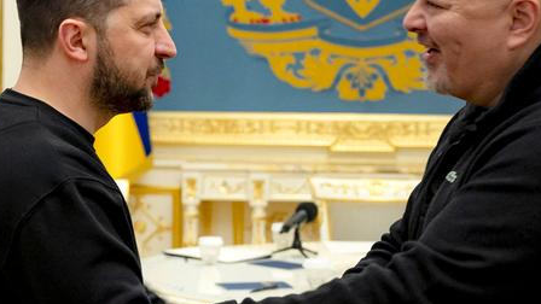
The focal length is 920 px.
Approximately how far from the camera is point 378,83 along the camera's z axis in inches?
194

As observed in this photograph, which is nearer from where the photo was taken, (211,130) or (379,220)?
(379,220)

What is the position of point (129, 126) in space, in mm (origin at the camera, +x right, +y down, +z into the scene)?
(-704, -130, 4635)

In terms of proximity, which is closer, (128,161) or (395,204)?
(395,204)

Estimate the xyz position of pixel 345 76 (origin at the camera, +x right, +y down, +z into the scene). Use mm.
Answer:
(404, -404, 4917)

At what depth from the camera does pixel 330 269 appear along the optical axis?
8.47 feet

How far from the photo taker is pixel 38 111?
143 cm

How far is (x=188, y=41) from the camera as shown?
16.1 ft

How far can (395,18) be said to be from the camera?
16.0ft

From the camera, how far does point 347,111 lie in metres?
4.92

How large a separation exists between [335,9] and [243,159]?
938 mm

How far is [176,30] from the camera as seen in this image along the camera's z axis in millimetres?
4900

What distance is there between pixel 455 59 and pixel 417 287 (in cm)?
42

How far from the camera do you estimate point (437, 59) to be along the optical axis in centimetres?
154

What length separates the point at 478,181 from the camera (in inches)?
51.2

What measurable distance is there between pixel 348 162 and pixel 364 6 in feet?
2.73

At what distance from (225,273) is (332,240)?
1.03 m

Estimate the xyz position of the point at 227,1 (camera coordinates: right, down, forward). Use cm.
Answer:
(-23, -80, 490)

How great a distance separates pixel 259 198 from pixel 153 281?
2065mm

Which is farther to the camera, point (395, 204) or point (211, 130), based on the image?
point (211, 130)

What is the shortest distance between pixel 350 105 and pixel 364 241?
52.9 inches

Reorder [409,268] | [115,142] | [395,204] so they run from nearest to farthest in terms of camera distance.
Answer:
[409,268] < [395,204] < [115,142]

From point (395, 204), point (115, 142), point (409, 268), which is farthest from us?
point (115, 142)
